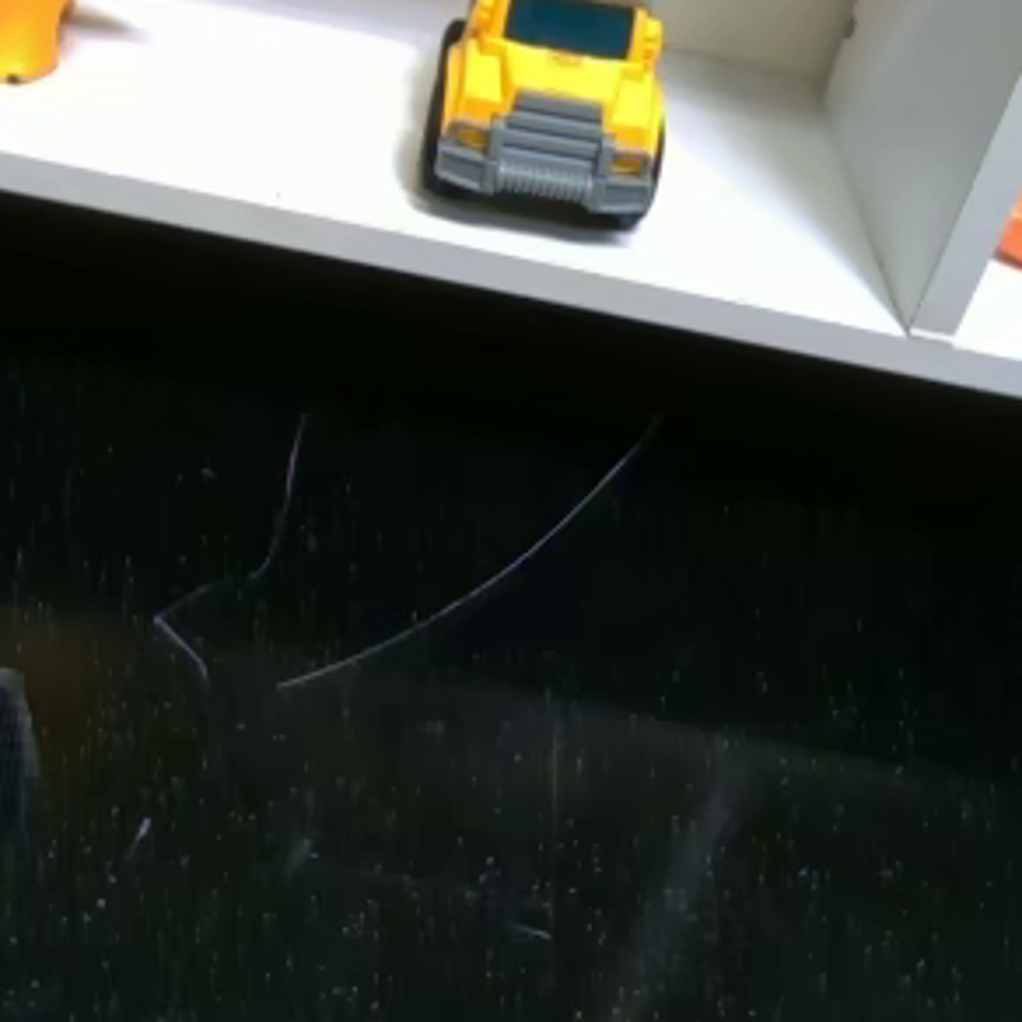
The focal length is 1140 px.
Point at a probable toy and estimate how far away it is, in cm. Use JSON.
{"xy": [547, 106], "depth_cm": 28.6}
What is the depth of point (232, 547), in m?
0.324
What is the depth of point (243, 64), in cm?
36.5
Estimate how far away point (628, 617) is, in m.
0.331
